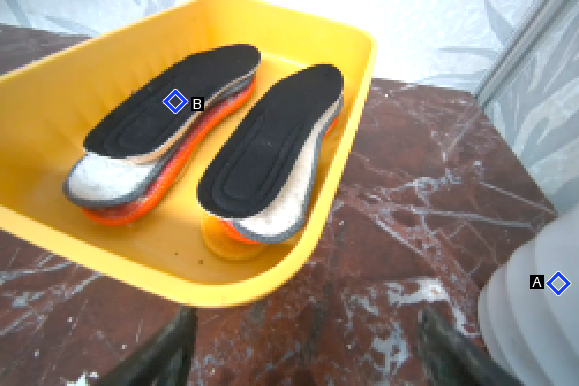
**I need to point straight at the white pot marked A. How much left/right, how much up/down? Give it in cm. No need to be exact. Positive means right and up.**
(12, 0)

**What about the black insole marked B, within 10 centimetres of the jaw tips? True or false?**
False

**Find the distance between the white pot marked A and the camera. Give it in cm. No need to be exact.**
11

